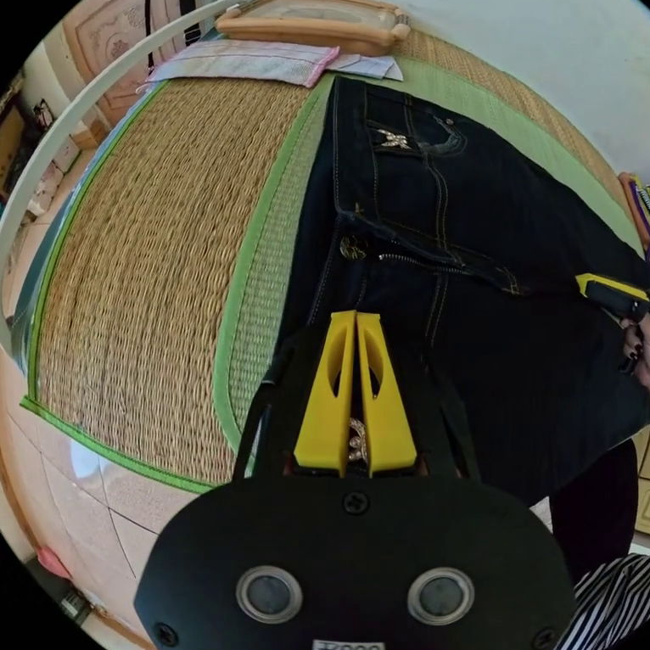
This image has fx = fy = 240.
[request] What's the range from the camera to point (215, 152) in centimeters?
[reply] 24.3
[request] Is the separation between point (229, 253) and the camera under 40 cm? True or false?
[reply] True.
[request] How far into the scene is point (233, 413), counting from the camera in centimeters?
[reply] 20.7
[request] Point (267, 334) — depth in centimeters?
[reply] 21.9
[request] how far point (215, 152) from point (252, 333)
Give it in centimeters.
[reply] 24.0
